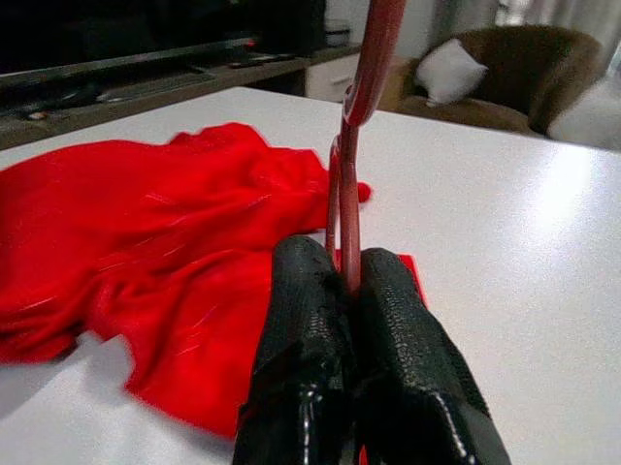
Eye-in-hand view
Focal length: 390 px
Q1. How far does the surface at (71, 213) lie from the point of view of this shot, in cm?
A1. Approximately 23.5 cm.

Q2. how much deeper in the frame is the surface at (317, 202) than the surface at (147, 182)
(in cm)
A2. Estimated 4.6 cm.

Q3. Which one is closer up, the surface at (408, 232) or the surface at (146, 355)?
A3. Should be the surface at (146, 355).

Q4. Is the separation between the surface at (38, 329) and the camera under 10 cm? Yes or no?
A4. No.

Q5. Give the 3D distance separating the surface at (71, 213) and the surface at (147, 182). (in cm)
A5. Estimated: 4.6 cm.

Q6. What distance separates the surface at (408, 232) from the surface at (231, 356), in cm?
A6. Around 17.6 cm, point to point.

